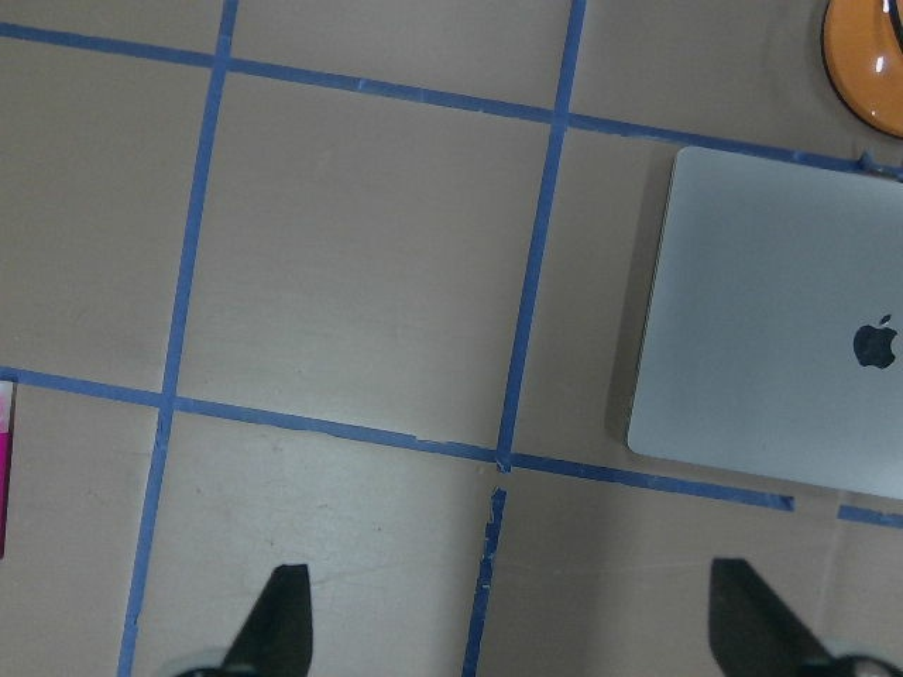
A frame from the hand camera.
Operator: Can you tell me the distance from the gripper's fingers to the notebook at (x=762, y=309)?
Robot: About 36.0 cm
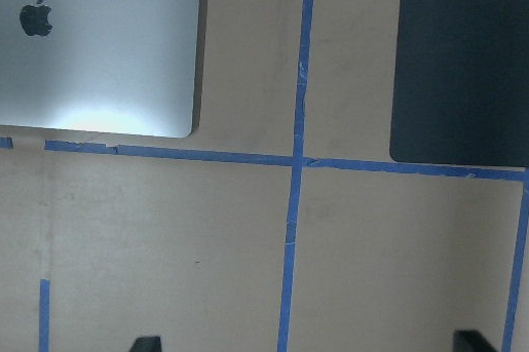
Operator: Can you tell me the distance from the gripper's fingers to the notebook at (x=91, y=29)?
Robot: About 39.4 cm
